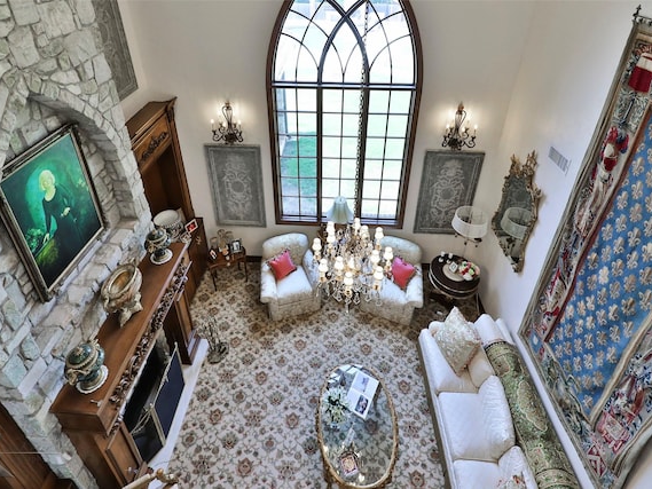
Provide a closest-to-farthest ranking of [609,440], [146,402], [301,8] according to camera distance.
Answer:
1. [609,440]
2. [146,402]
3. [301,8]

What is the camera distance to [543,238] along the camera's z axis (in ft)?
14.9

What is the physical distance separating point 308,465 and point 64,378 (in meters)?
2.56

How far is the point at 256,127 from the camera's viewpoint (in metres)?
5.87

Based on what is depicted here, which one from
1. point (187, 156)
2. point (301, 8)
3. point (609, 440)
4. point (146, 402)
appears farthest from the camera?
point (187, 156)

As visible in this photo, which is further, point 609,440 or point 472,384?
point 472,384

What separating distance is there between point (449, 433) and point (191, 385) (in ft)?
9.94

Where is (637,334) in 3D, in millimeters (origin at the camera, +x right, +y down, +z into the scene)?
(2204, 640, 3086)

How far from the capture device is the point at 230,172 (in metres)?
6.28

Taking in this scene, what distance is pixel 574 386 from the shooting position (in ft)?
12.6

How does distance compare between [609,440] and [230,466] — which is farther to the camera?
[230,466]

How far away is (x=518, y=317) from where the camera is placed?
5.08 m

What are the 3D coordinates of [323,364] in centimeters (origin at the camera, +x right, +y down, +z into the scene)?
(-3, 155, 555)

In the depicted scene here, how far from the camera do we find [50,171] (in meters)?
3.29

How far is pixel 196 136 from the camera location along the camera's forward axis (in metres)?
5.98

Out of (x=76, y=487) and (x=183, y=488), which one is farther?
(x=183, y=488)

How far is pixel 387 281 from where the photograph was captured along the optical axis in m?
6.24

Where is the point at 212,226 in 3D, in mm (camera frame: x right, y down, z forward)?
(-1819, -295, 6851)

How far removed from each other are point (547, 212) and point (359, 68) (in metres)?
2.87

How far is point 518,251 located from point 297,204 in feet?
10.5

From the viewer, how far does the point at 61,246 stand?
11.3 ft

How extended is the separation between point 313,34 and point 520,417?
4.89 m

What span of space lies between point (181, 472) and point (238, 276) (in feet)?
10.1
